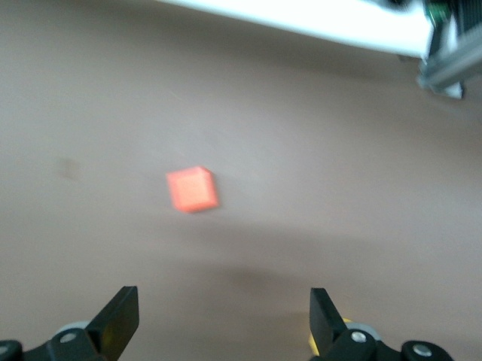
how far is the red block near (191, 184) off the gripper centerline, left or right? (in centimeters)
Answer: Maybe 5.8 cm to the left.
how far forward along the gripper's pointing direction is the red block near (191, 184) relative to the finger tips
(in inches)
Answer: Approx. 8.8 in.
